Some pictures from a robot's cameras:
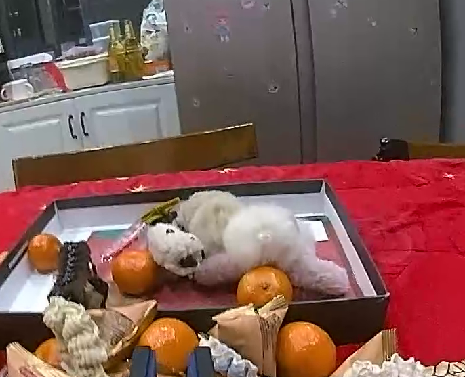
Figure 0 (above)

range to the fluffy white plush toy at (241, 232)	30.3 cm
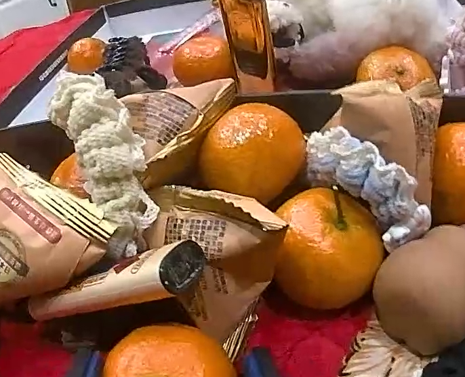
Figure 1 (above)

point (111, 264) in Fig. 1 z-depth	11.2 cm
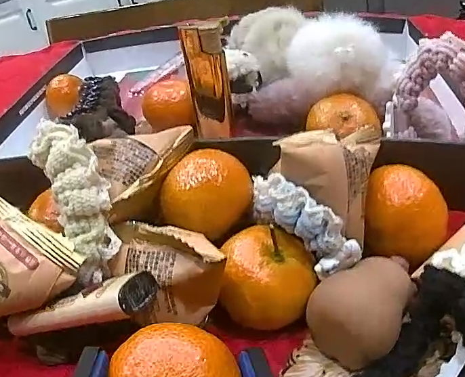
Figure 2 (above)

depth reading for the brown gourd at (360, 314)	12.9 cm
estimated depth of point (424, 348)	12.7 cm
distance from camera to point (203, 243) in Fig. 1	11.3 cm
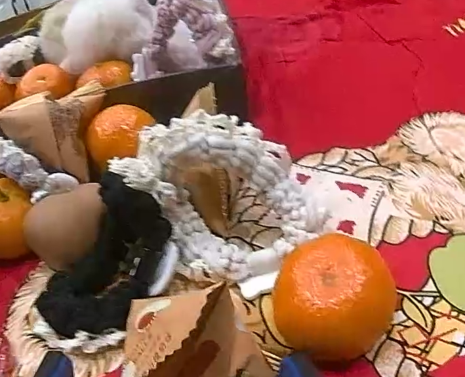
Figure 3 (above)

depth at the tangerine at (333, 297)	11.2 cm
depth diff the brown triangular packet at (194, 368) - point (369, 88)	-14.9 cm
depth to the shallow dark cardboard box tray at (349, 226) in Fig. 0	36.2 cm
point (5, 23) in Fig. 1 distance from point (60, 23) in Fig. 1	155.8 cm
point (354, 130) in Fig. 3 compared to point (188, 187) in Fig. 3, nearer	point (188, 187) in Fig. 3
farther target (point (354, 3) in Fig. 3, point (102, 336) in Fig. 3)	point (354, 3) in Fig. 3
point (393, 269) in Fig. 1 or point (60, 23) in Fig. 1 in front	point (393, 269) in Fig. 1
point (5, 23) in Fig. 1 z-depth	169.6 cm
